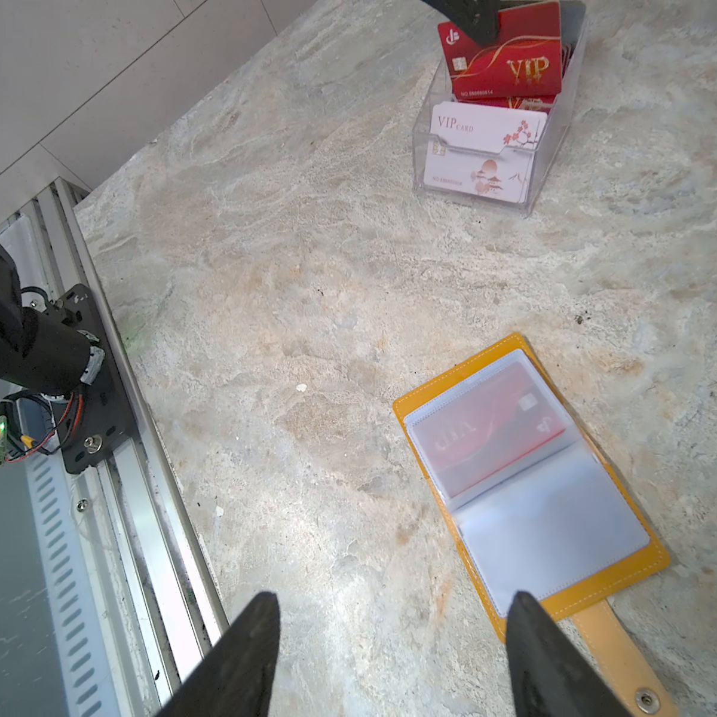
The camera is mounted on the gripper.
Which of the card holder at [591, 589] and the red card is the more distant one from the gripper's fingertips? red card
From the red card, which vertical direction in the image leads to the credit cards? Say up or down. down
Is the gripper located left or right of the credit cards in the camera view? left
